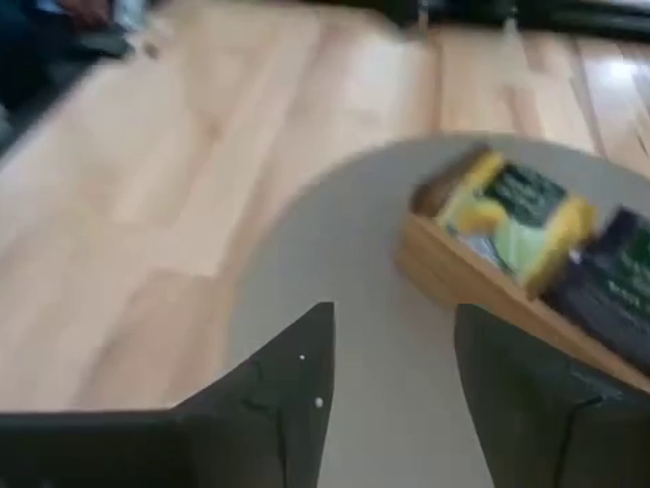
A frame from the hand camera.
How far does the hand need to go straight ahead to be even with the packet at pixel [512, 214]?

14.8 cm.

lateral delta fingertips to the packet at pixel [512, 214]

Right: 7.8 cm.

